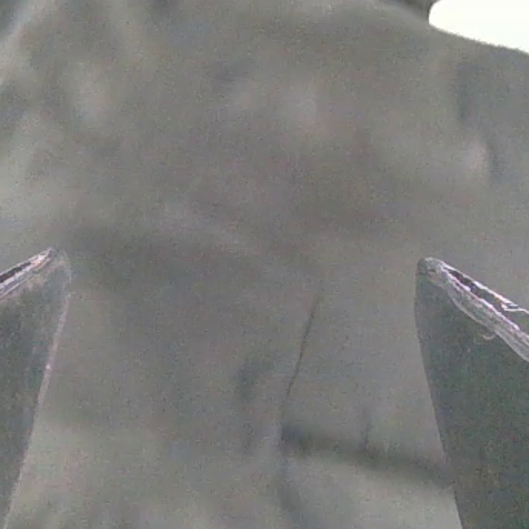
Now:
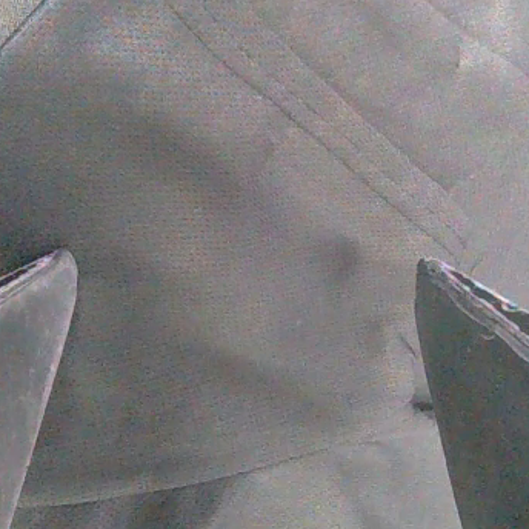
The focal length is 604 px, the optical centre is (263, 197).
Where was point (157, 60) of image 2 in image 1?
out of view
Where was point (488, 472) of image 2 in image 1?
on the gripper
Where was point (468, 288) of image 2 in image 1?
on the gripper
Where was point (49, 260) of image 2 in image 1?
on the gripper
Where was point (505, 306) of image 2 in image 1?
on the gripper
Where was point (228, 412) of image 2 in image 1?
out of view
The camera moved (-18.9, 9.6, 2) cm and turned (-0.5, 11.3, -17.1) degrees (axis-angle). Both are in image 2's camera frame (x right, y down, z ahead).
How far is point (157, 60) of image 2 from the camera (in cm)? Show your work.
In image 1: out of view, so can't triangulate
Depth ≈ 14.9 cm
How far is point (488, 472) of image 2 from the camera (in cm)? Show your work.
In image 1: it moves with the camera, so can't triangulate
Depth ≈ 9.9 cm
